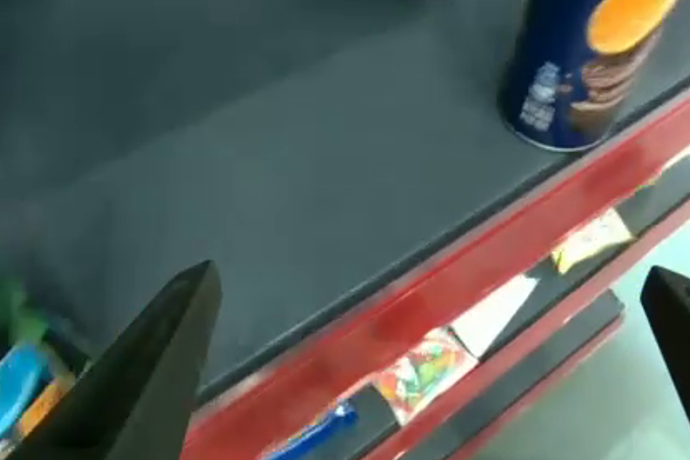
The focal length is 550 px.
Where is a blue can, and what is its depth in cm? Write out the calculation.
Pixel: (585, 65)
Endpoints: (518, 43), (633, 81)
Span in the image = √((633 - 518)² + (81 - 43)²) = 121 px
True span ≈ 6.1 cm
Depth = focal length × true span / span in the image = 550 × 6.1 / 121 = 27.7 cm
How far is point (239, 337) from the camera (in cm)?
24.6
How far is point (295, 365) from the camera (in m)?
0.246
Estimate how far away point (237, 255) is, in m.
0.265
